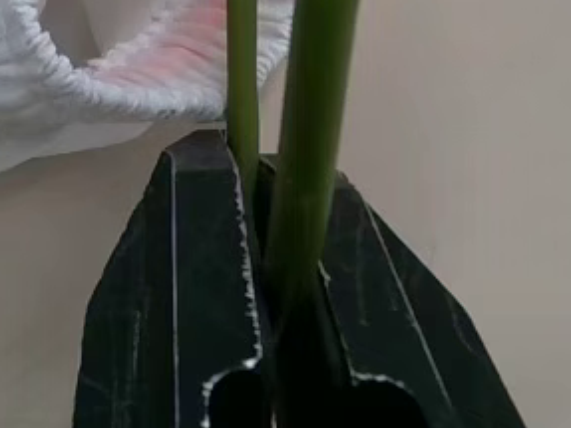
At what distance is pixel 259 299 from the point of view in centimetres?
6.6

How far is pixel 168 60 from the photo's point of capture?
10.3 centimetres

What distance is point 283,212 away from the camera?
67mm

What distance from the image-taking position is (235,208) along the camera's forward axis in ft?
0.238

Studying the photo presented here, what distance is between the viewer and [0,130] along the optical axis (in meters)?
0.103

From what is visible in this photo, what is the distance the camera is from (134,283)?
0.216 ft

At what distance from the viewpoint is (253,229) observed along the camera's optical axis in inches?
2.91

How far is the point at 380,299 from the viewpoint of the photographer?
0.221 feet

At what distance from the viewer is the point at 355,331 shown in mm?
64

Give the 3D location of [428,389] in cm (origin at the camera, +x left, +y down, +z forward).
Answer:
(-1.1, 1.3, 6.2)
